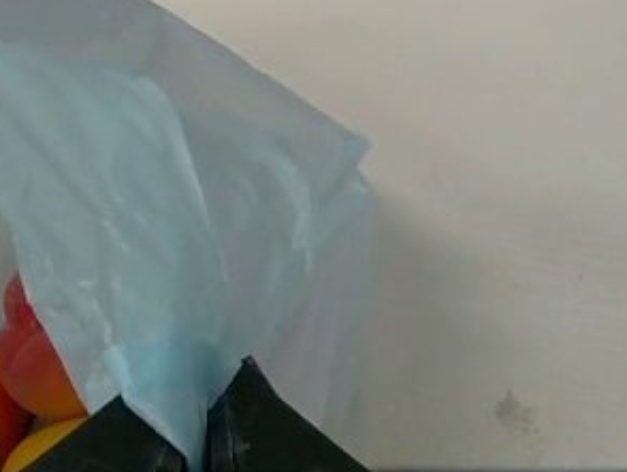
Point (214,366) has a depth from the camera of 0.117m.
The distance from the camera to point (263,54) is 0.506m.
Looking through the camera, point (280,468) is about 0.083m away.
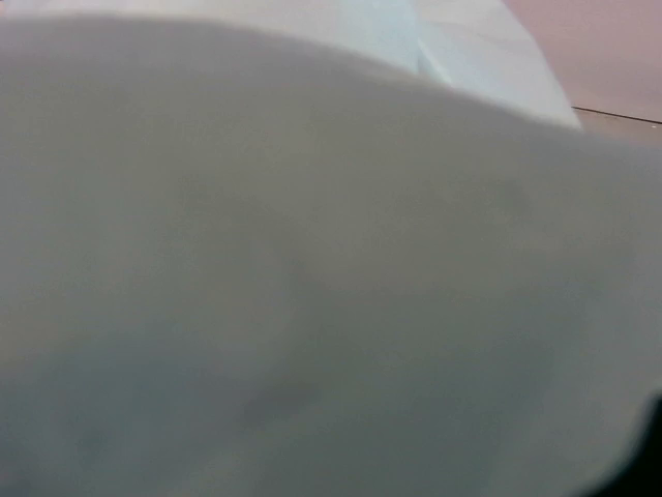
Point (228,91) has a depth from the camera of 0.199m.
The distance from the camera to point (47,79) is 0.178m.
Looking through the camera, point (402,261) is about 0.186m away.
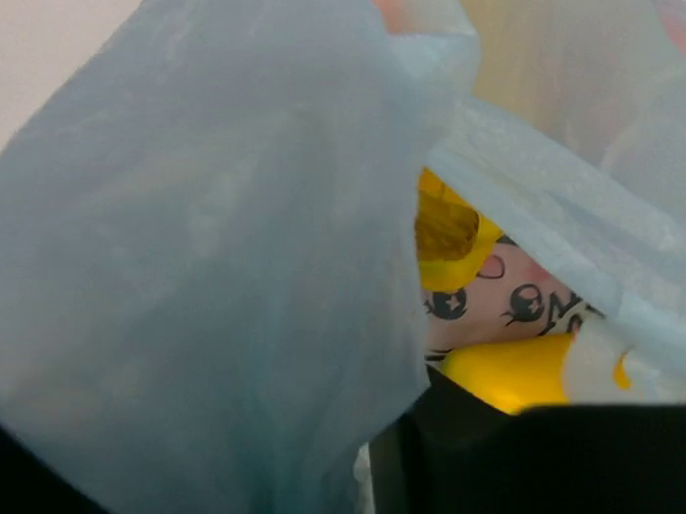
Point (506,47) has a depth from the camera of 0.300m.
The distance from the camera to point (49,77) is 0.261m.
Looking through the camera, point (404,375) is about 0.106m away.
